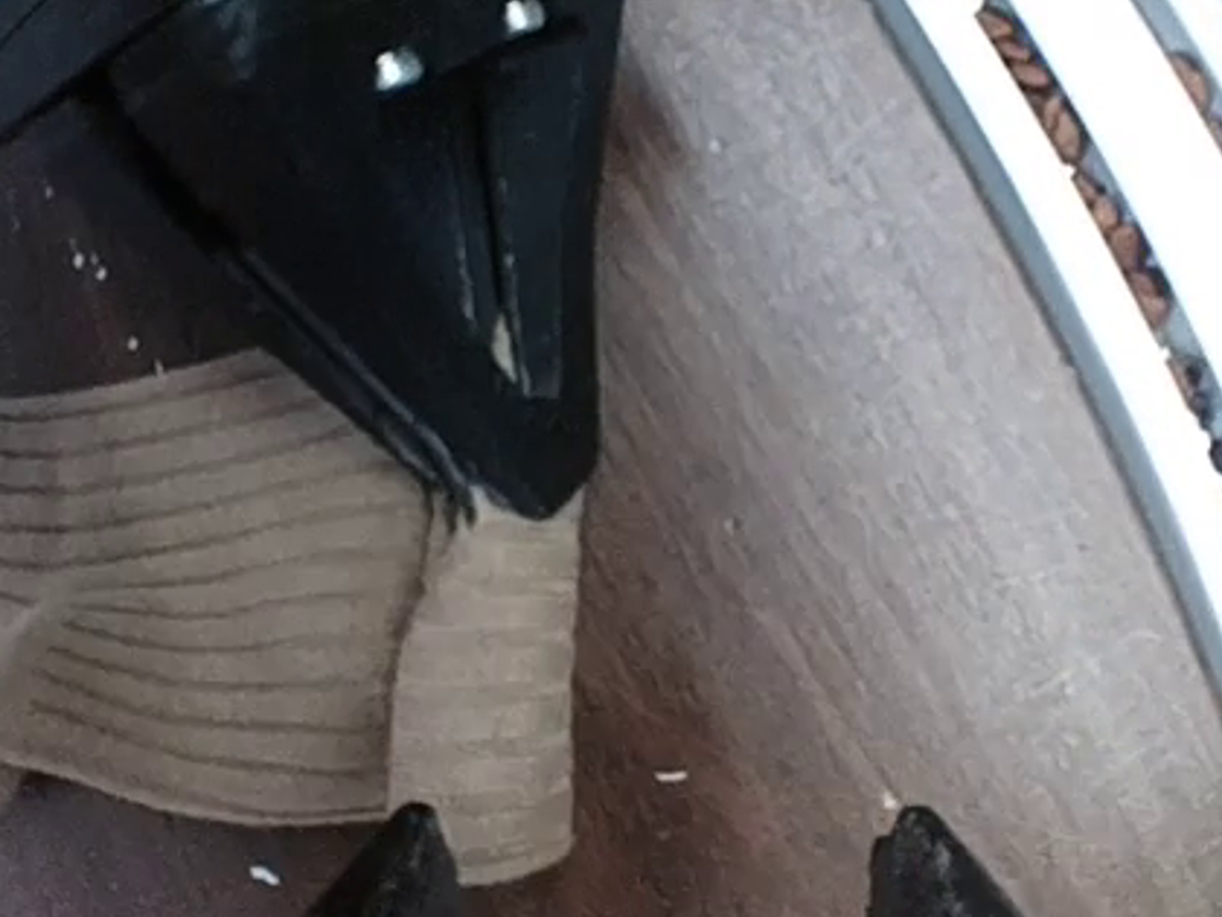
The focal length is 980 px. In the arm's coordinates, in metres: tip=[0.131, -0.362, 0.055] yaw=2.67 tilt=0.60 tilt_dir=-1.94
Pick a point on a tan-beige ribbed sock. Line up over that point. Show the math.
Tan-beige ribbed sock: pixel (167, 595)
Where the gripper would land: (684, 753)
Offset right in the picture ≈ -0.084 m
Offset up in the picture ≈ 0.020 m
Picture right, in the arm's axes = (cos(yaw), sin(yaw)) = (cos(2.67), sin(2.67)) = (-0.891, 0.454)
Picture up, in the arm's axes = (-sin(yaw), cos(yaw)) = (-0.454, -0.891)
Move = offset right · picture right + offset up · picture up = -0.084 · (-0.891, 0.454) + 0.020 · (-0.454, -0.891) = (0.066, -0.056) m
Target = tip + move = (0.131, -0.362) + (0.066, -0.056) = (0.197, -0.418) m
Distance to move = √(0.066² + (-0.056)²) = 0.087 m
Lined up already (within 0.02 m)? 0.087 ≥ 0.02, so no
